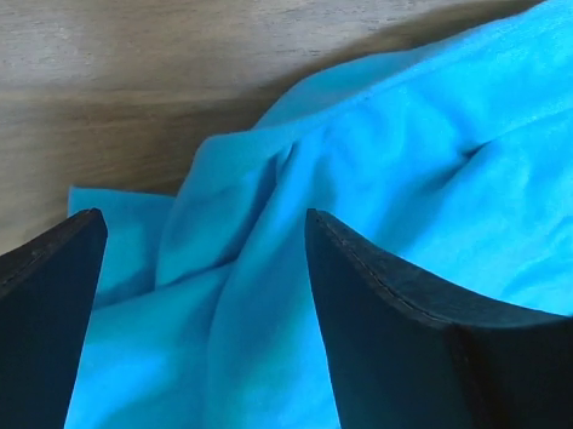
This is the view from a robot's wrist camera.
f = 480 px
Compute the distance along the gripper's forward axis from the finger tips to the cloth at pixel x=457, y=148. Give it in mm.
That'd be 41 mm.
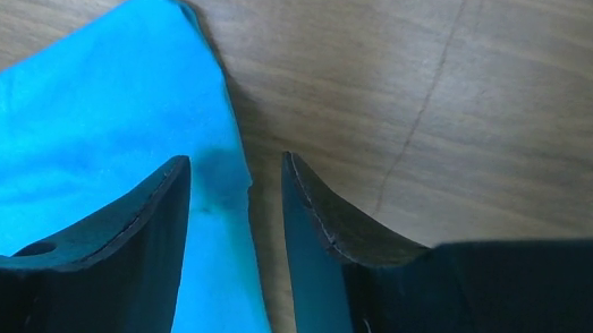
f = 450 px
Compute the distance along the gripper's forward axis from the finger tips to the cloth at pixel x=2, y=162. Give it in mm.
That'd be 26 mm.
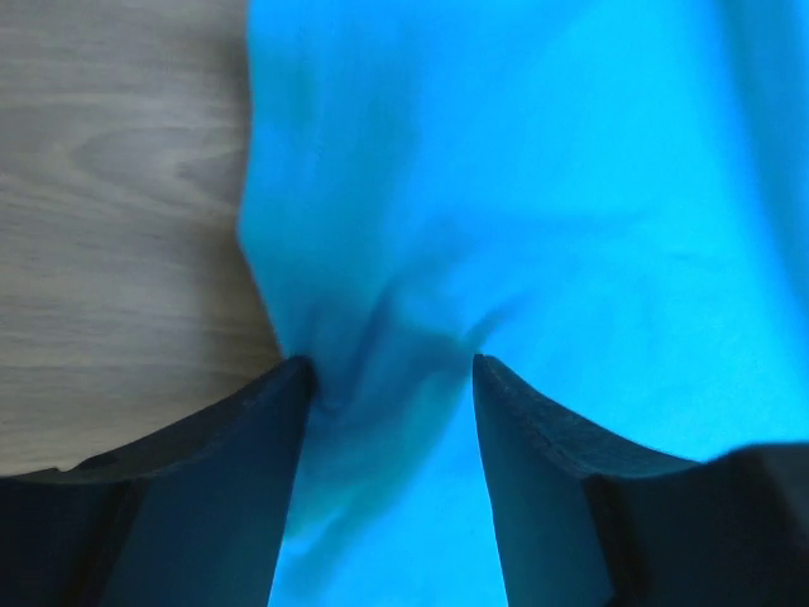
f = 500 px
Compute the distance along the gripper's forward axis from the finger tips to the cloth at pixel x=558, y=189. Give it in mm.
That'd be 41 mm.
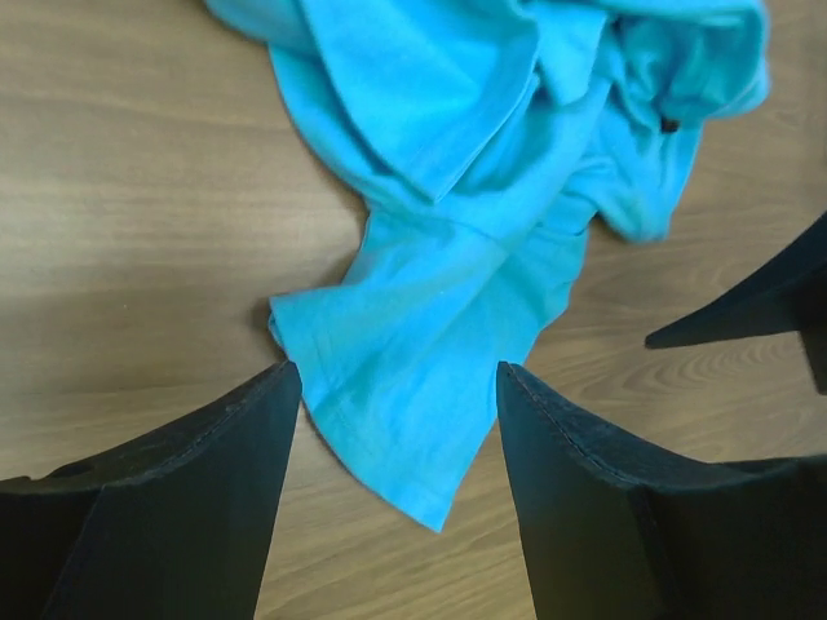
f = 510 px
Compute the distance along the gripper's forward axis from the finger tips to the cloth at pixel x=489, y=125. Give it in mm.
That'd be 131 mm.
